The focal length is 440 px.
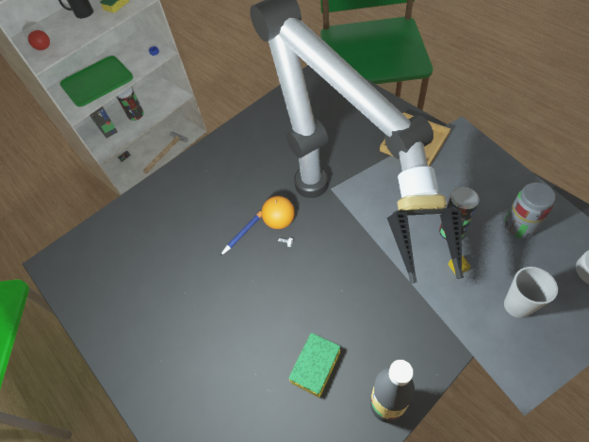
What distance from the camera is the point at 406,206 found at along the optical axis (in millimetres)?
766

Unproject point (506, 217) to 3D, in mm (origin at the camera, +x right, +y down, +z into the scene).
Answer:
(455, -8, 932)

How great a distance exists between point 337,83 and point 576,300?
24.51 inches

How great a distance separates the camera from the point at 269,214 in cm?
95.6

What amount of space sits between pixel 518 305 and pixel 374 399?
32.6 cm

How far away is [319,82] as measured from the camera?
49.96 inches

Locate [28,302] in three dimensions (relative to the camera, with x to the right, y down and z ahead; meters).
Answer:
(-1.159, 0.357, 1.904)

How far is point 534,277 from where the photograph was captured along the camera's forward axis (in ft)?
2.640

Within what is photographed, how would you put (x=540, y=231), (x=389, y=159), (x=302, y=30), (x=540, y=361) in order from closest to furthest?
(x=302, y=30) → (x=540, y=361) → (x=540, y=231) → (x=389, y=159)

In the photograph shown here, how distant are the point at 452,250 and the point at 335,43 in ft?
4.780

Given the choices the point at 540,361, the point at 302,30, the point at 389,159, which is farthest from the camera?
the point at 389,159

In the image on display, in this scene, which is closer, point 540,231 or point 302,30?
point 302,30

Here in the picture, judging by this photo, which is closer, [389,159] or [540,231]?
[540,231]

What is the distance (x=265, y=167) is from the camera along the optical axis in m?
1.110

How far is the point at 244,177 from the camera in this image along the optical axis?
1.098 metres

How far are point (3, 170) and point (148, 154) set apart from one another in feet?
2.644

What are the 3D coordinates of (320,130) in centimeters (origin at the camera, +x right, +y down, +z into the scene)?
(5.5, -18.8, 90.3)

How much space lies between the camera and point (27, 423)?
136.8 cm

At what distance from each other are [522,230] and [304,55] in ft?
1.863

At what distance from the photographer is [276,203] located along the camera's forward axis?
0.959m

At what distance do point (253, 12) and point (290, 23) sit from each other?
6.8 cm

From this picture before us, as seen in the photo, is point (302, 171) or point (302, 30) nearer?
point (302, 30)

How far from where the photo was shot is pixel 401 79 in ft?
5.941
